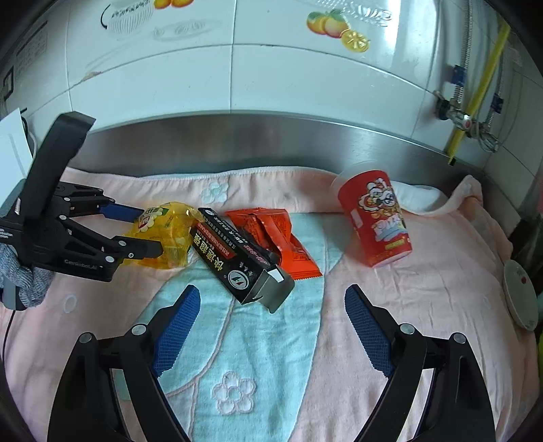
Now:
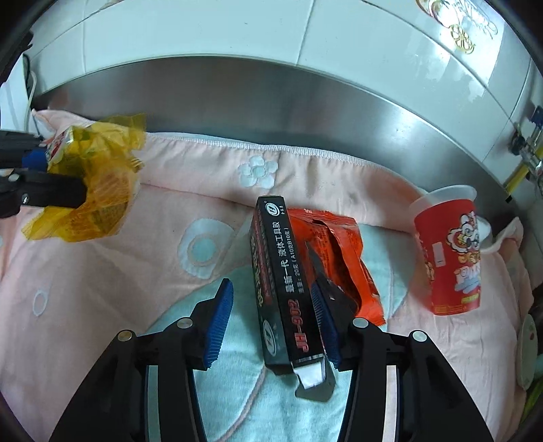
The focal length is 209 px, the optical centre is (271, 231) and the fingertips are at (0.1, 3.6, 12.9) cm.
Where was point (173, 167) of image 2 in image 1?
[158, 199]
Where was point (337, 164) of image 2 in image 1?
[271, 174]
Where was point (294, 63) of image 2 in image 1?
[228, 109]
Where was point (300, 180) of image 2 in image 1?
[244, 192]
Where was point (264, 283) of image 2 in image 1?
[221, 250]
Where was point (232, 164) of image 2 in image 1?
[197, 190]
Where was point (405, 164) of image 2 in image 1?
[336, 160]
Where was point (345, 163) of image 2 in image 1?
[278, 173]
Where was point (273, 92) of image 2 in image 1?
[218, 134]
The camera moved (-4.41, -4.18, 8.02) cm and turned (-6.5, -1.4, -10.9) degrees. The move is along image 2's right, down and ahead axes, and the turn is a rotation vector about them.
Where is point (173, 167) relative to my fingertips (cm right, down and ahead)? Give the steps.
Match in image 1: (158, 199)
Lens distortion: too large to triangulate
Estimated depth ≈ 18.0 cm
Right of the camera ≈ -9.4 cm
Down from the camera ≈ -6.2 cm
Offset = (right, down, depth) − fingertips = (-9.4, -6.2, 18.0) − (0.1, 3.6, 12.9) = (-9.5, -9.8, 5.1) cm
Would closing now pinch that exact spot? no
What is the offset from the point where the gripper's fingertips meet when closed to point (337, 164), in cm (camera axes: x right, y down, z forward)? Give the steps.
Match in image 1: (271, 174)
Lens distortion: too large to triangulate
Estimated depth ≈ 20.6 cm
Right of the camera ≈ 7.1 cm
Down from the camera ≈ -7.1 cm
Offset = (right, down, depth) − fingertips = (7.1, -7.1, 20.6) − (0.1, 3.6, 12.9) = (7.0, -10.7, 7.7) cm
Would closing now pinch that exact spot? no
